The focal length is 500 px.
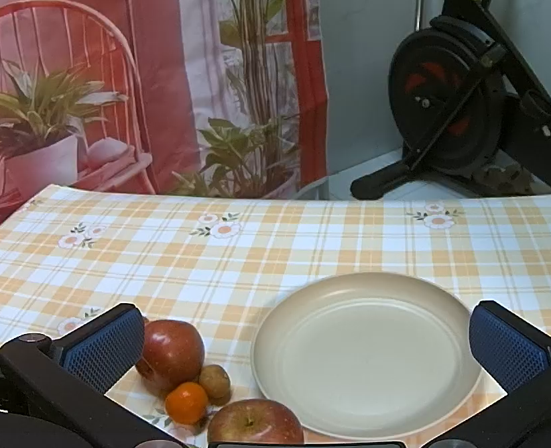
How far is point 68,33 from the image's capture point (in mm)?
744

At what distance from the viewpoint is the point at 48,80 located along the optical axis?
0.75 m

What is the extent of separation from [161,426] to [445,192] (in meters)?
1.38

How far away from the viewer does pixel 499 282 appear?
48.0 cm

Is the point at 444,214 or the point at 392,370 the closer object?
the point at 392,370

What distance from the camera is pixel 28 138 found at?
763 millimetres

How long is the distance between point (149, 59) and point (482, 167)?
1.07m

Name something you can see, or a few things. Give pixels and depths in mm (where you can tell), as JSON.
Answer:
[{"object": "exercise bike", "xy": [517, 82]}, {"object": "brown kiwi", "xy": [216, 382], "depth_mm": 393}, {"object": "cream plate", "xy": [362, 353], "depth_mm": 425}, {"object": "checked tablecloth", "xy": [330, 250], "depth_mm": 570}, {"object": "red apple", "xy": [171, 353], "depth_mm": 385}]

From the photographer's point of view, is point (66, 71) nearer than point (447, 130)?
Yes

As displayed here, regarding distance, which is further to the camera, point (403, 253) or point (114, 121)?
point (114, 121)

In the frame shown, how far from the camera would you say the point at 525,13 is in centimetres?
134.0

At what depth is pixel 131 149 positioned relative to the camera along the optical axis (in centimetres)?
91.9

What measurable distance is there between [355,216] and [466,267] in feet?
0.55

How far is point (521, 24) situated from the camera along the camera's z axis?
1368 millimetres

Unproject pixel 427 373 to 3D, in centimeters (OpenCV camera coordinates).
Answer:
(12.5, 12.6, 39.3)

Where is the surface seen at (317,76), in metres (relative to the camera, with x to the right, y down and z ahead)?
(0.100, -0.358, 1.177)

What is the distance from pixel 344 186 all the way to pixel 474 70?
590 millimetres

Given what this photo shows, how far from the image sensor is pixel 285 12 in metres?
1.05
